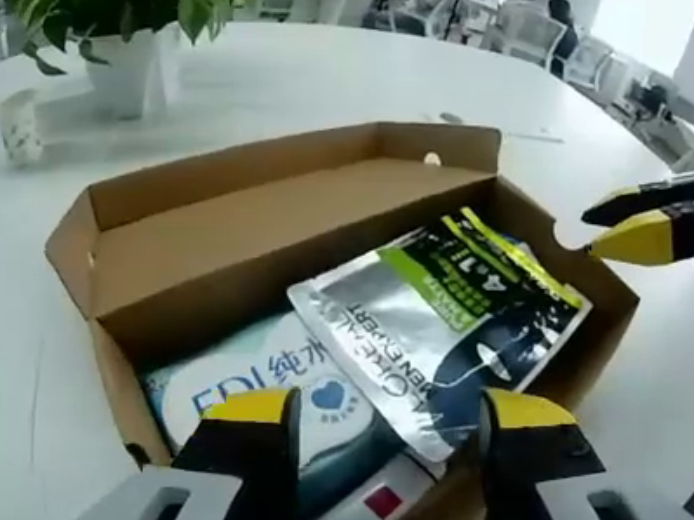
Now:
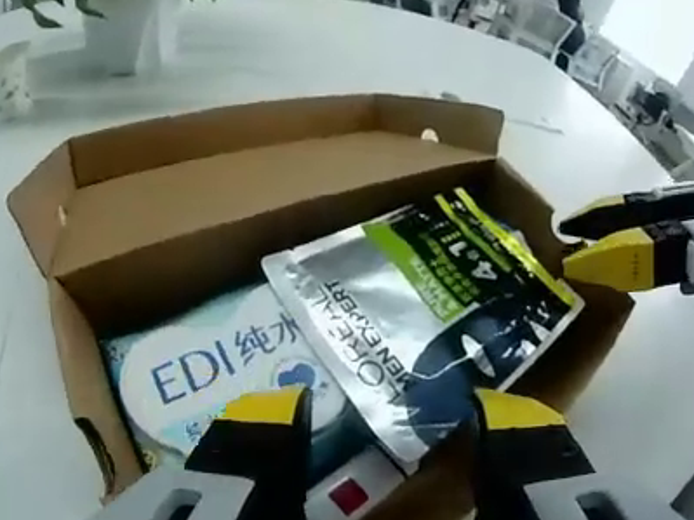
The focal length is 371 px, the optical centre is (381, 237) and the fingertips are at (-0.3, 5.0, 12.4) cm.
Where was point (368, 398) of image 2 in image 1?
[395, 408]
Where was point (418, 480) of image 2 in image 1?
[449, 482]
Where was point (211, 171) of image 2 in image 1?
[230, 208]
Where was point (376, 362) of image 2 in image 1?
[399, 375]
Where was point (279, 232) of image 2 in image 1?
[301, 262]
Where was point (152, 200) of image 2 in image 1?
[177, 241]
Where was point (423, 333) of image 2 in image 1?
[441, 345]
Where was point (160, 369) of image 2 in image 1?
[200, 396]
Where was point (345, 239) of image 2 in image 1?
[362, 264]
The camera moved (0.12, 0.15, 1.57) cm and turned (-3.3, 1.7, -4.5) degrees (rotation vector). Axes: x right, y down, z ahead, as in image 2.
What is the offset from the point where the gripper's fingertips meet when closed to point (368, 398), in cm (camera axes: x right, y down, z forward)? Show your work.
Same point in image 1: (395, 408)
Lens distortion: too large to triangulate
Depth by eye ≈ 14.6 cm
Right of the camera ≈ -0.5 cm
Down from the camera ≈ 6.8 cm
From the fingertips = (right, down, depth) − fingertips = (-0.5, 6.8, 14.6) − (-0.3, 5.0, 12.4) = (-0.2, 1.8, 2.2) cm
Would closing now pinch that exact spot? no
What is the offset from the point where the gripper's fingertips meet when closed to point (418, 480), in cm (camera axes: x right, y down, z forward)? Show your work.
Same point in image 1: (449, 482)
Lens distortion: too large to triangulate
Depth by eye ≈ 16.2 cm
Right of the camera ≈ 1.9 cm
Down from the camera ≈ 12.7 cm
From the fingertips = (right, down, depth) − fingertips = (1.9, 12.7, 16.2) − (-0.3, 5.0, 12.4) = (2.2, 7.7, 3.8) cm
Would closing now pinch that exact spot? no
